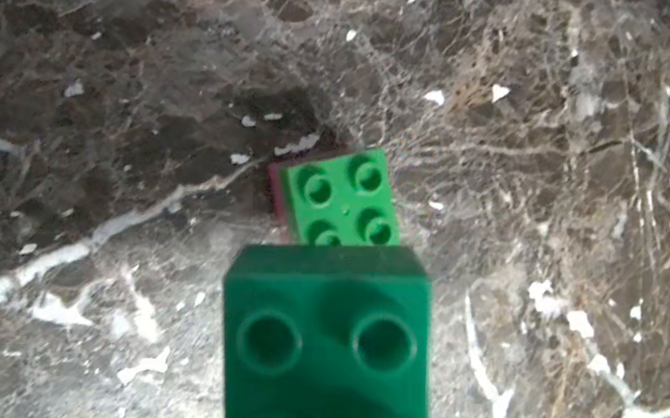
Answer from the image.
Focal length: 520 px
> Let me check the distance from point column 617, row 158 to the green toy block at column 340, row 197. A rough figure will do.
0.14m.
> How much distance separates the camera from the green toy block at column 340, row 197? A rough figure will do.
0.16m.
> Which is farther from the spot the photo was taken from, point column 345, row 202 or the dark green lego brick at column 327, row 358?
Point column 345, row 202.
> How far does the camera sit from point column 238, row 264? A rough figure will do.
0.08m.
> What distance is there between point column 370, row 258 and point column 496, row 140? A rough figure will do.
0.15m.
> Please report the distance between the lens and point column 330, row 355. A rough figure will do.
0.08m.
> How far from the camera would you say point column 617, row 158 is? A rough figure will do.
0.23m.
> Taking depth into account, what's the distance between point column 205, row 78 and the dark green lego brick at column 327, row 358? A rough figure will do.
0.13m.
